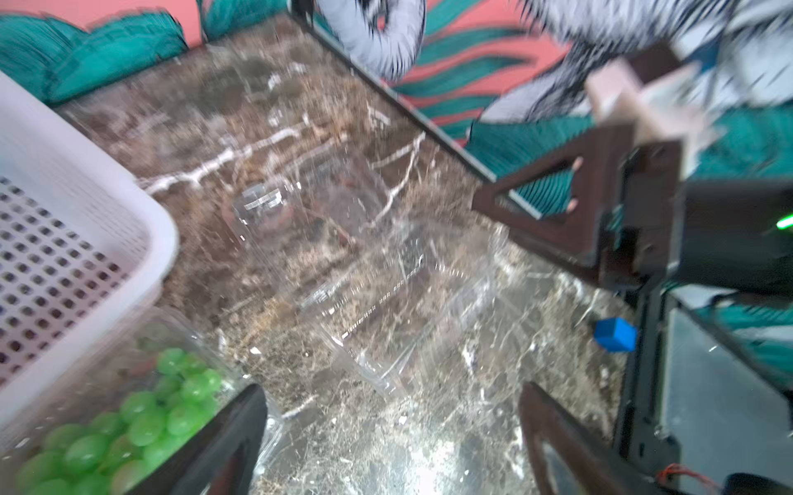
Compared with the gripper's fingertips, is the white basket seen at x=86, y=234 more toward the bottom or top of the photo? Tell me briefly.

The white basket seen at x=86, y=234 is closer to the top edge than the gripper's fingertips.

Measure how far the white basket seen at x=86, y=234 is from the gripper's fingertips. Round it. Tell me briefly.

Close to 32 centimetres.

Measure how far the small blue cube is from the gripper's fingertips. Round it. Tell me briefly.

Close to 40 centimetres.

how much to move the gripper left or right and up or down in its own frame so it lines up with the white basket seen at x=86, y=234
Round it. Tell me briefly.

You'd move 28 centimetres to the left and 2 centimetres down.

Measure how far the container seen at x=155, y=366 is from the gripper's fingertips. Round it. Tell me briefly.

Close to 25 centimetres.

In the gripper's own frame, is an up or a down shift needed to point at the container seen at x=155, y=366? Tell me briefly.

Move the gripper down.

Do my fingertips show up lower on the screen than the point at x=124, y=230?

Yes.

